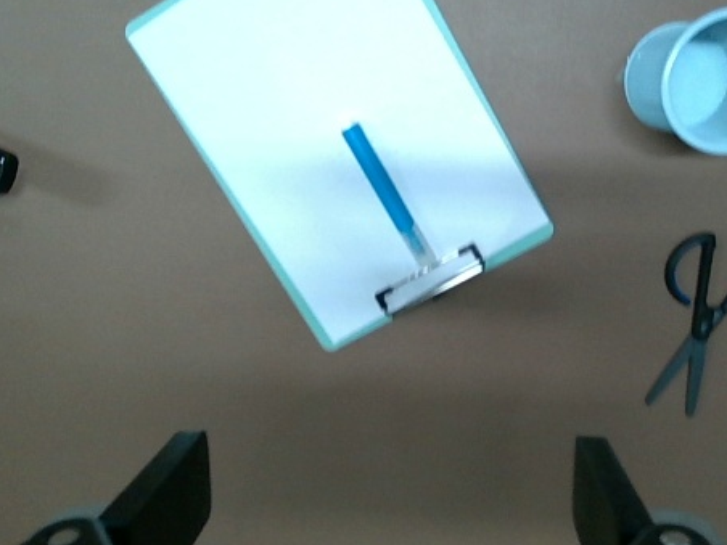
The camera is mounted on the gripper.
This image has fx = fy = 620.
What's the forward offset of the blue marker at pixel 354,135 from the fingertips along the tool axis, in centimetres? 33.4 centimetres
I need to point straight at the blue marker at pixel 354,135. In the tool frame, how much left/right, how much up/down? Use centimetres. left by 5.1 centimetres / up by 9.2 centimetres
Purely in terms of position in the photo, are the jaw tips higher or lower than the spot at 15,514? higher
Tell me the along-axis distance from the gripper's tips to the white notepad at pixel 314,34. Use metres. 0.339 metres
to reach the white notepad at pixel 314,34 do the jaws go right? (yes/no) no
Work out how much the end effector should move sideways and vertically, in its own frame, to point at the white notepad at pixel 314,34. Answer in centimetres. left by 8.2 centimetres / up by 17.0 centimetres
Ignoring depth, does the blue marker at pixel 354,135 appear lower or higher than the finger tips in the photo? higher
